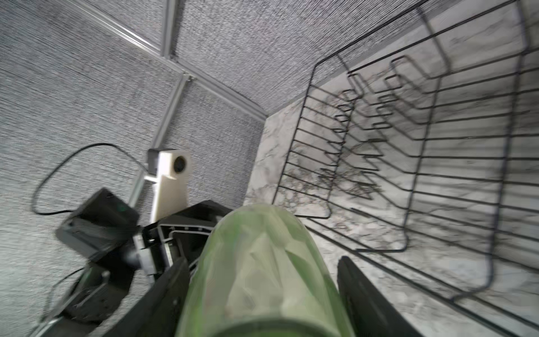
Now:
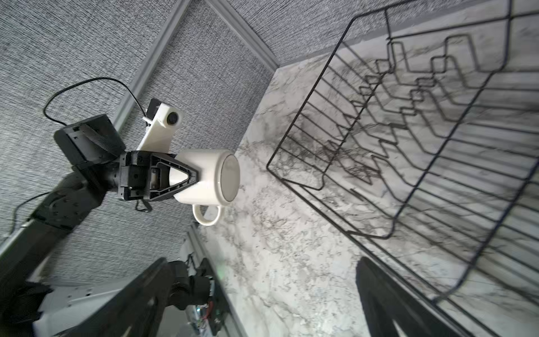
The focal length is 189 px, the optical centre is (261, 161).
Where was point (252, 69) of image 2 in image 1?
[245, 124]
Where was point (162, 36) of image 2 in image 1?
[164, 118]
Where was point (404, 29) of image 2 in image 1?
[361, 61]
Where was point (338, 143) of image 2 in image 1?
[333, 169]
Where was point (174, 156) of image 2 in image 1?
moved
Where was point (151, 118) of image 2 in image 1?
moved
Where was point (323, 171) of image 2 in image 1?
[326, 199]
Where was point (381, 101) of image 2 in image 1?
[359, 123]
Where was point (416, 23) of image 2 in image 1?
[368, 55]
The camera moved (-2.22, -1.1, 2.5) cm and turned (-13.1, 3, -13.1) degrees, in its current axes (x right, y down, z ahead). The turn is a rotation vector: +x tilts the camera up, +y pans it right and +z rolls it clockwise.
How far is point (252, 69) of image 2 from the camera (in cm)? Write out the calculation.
Match in image 1: (245, 124)
Lens distortion: small, but non-square pixels can throw off triangulation
Estimated depth ≈ 81.8 cm
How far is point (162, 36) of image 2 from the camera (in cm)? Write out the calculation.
Match in image 1: (164, 118)
Lens distortion: small, but non-square pixels can throw off triangulation
Estimated depth ≈ 61.9 cm
